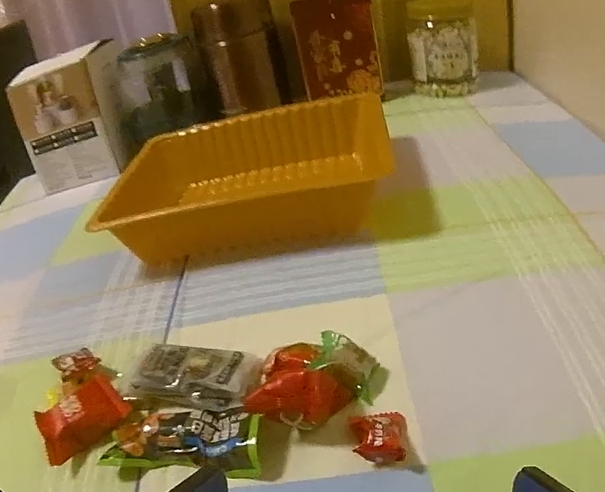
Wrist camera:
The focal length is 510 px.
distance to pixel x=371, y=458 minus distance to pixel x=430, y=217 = -19.4 cm
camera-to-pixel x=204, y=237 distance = 44.4 cm
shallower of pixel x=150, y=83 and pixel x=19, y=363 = pixel x=19, y=363
